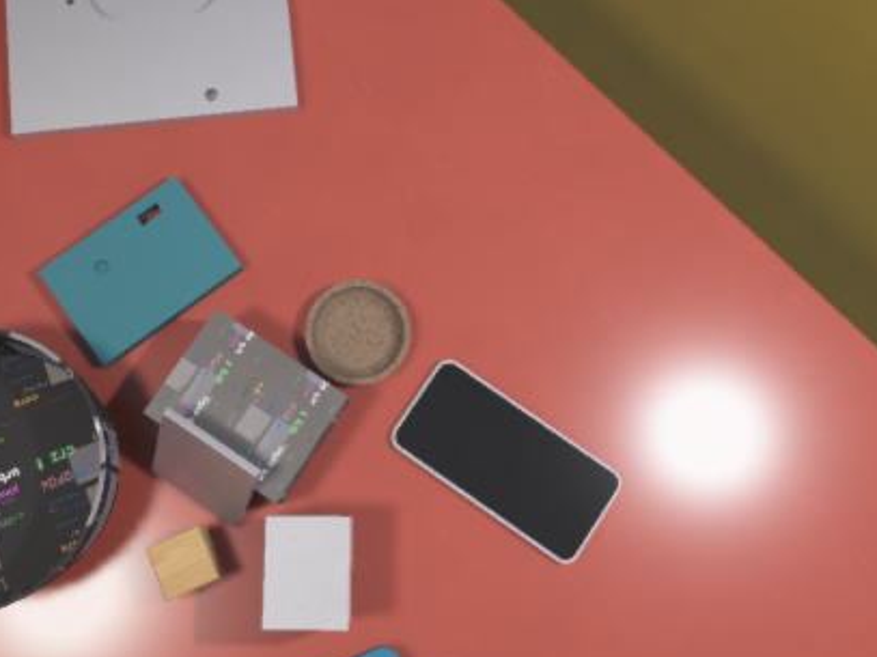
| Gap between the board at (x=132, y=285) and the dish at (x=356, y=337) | 5.4 cm |
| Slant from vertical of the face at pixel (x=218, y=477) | 25 deg |
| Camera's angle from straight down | 9 deg |
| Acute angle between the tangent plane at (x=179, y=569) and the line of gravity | 90 deg |
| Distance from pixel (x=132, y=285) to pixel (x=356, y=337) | 15.2 cm |
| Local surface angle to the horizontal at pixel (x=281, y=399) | 0 deg |
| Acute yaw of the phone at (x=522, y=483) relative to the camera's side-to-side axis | 34 deg |
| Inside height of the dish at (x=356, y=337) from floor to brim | 1.3 cm |
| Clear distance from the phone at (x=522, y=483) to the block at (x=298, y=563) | 5.1 cm |
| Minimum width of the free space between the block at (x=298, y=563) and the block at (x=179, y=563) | 3.0 cm |
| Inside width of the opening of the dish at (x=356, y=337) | 6.1 cm |
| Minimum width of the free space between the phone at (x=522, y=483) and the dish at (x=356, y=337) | 2.1 cm |
